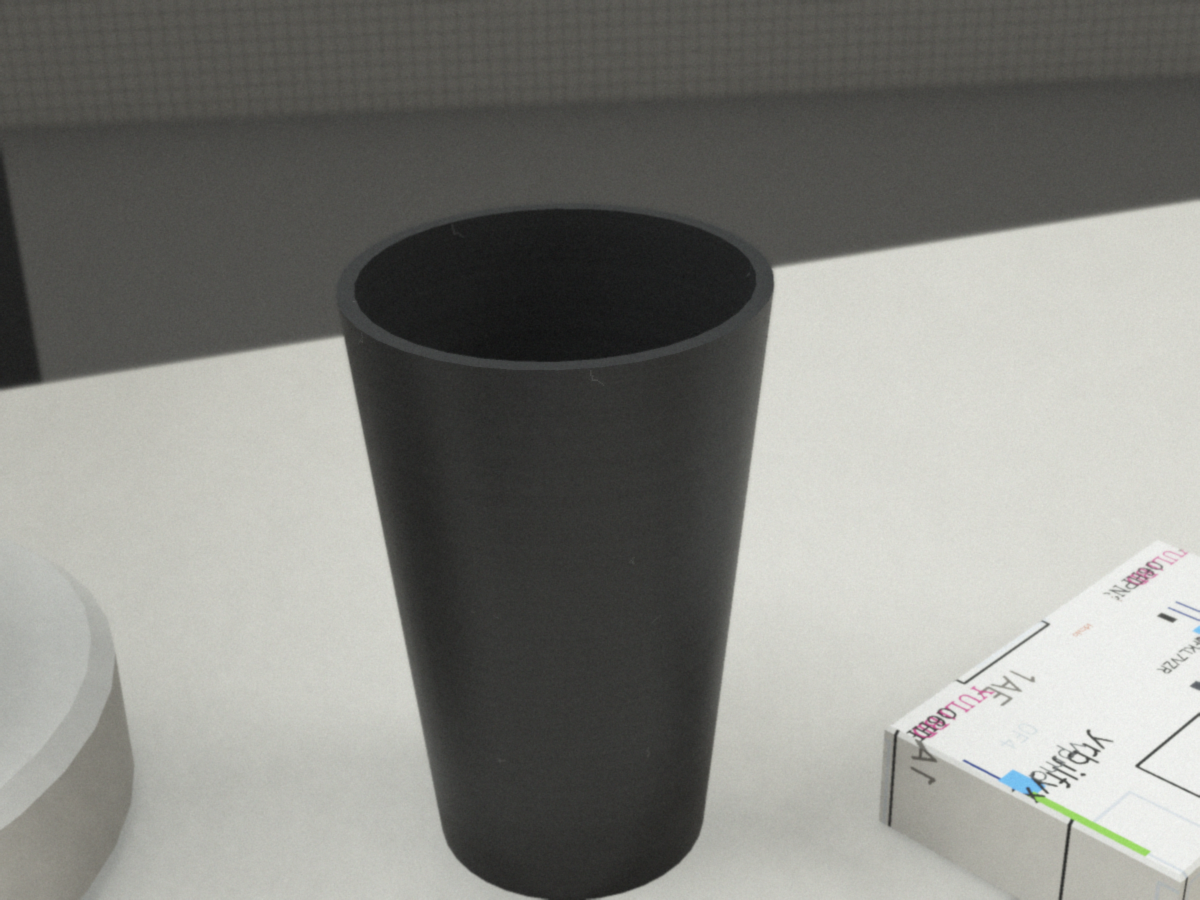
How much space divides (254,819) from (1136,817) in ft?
0.543

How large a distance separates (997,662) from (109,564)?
21.5cm

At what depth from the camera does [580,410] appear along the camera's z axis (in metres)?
0.279

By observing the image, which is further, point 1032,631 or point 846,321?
point 846,321

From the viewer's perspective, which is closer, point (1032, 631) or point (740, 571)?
point (1032, 631)

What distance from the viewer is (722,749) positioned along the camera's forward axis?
1.234 ft

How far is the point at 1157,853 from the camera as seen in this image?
0.310 metres

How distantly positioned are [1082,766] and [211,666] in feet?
0.618

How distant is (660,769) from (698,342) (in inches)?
3.35

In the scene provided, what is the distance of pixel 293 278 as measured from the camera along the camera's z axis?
305.0 centimetres

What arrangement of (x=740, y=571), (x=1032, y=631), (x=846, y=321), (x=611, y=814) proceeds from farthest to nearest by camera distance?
(x=846, y=321), (x=740, y=571), (x=1032, y=631), (x=611, y=814)

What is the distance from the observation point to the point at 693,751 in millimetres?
332

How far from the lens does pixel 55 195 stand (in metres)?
3.438

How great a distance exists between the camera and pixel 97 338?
9.339ft

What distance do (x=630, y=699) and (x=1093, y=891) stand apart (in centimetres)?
8.8

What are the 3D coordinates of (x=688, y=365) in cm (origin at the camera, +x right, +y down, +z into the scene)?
(1.4, -1.3, 28.3)

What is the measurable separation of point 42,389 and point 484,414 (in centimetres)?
29.2

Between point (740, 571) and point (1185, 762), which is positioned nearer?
point (1185, 762)

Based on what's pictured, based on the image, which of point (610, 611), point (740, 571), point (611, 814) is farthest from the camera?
point (740, 571)

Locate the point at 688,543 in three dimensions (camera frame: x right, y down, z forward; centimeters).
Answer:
(1.5, 1.5, 30.2)

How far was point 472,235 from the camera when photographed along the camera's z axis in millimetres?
335

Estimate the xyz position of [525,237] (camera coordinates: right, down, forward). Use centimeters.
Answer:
(-1.4, -3.9, 33.9)

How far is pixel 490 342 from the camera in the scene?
343mm
